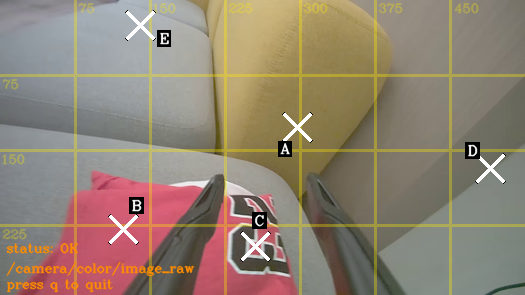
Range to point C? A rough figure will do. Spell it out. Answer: Nineteen centimetres
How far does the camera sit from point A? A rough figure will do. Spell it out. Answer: Forty-seven centimetres
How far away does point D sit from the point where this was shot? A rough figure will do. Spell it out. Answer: Thirty-five centimetres
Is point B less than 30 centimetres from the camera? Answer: Yes
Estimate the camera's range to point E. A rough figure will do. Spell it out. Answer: Eighty-one centimetres
